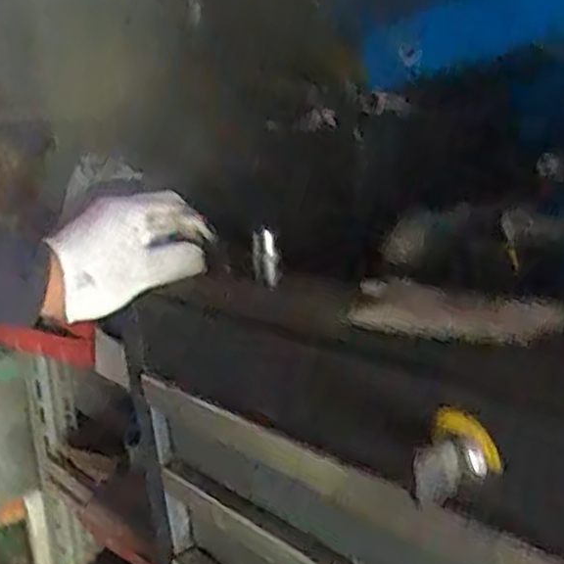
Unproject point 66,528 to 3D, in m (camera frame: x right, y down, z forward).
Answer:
(-0.341, 0.388, 1.201)

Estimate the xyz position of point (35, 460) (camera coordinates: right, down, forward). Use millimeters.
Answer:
(-385, 279, 1186)

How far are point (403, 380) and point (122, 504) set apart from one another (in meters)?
0.755

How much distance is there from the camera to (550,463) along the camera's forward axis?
0.321 meters

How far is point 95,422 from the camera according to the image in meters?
1.222

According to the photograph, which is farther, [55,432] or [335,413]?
[55,432]

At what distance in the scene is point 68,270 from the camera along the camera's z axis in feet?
1.771

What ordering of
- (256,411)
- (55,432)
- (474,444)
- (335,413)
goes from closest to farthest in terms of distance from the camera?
(474,444) → (335,413) → (256,411) → (55,432)

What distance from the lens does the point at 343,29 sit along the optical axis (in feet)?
1.999

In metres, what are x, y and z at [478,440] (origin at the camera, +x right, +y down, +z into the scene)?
(0.086, 0.070, 0.338)

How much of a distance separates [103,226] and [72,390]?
0.687 metres

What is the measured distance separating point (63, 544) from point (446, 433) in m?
1.019

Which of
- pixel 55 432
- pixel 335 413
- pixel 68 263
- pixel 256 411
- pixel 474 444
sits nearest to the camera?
pixel 474 444

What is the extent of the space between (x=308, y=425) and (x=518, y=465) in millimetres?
134

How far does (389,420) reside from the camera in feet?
1.196

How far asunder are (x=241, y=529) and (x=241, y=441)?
7.8cm

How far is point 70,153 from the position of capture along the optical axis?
1.016m

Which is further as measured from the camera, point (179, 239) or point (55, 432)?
point (55, 432)

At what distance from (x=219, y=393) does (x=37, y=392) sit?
740mm

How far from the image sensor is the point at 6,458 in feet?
3.877

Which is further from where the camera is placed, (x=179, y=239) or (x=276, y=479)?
(x=179, y=239)

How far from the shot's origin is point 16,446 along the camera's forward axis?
46.33 inches

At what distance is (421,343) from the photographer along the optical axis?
0.373m
